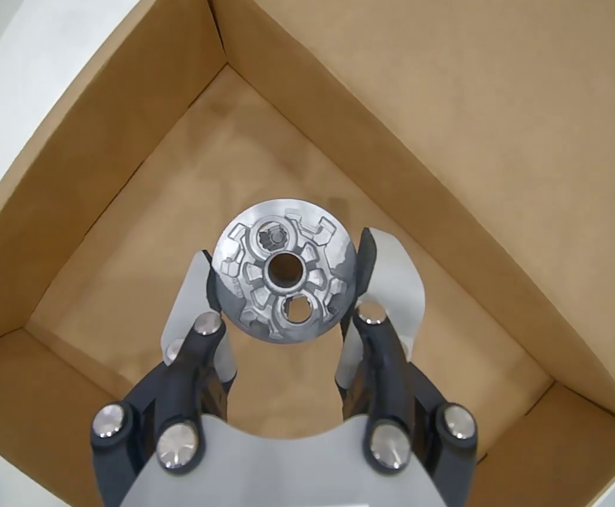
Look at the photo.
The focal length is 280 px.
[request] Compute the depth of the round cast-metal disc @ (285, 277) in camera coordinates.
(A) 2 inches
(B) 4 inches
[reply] B
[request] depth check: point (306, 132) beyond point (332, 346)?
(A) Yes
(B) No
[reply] B
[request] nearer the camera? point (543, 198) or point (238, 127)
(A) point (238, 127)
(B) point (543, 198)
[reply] B
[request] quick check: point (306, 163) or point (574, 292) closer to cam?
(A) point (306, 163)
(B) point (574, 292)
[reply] B
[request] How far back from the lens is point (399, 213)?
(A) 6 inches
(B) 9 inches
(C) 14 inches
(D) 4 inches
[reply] A
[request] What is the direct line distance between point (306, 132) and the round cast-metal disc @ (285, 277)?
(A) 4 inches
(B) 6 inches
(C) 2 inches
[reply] A
